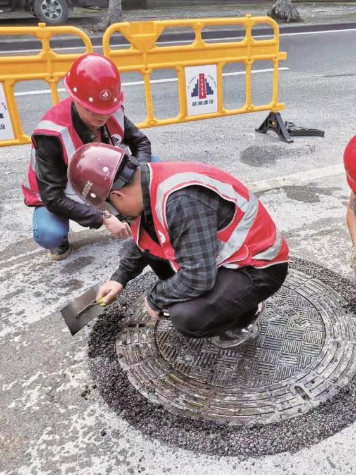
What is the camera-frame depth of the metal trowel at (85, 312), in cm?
248.6
